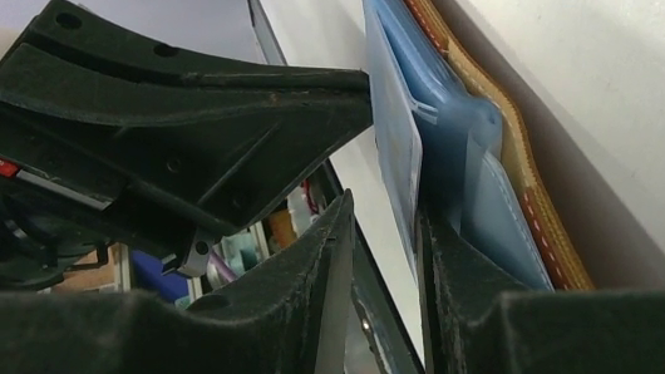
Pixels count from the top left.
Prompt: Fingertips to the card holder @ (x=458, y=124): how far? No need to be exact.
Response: Roughly 45 mm.

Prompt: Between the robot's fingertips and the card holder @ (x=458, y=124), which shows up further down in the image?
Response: The robot's fingertips.

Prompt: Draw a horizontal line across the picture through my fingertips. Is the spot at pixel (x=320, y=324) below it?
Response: Yes.

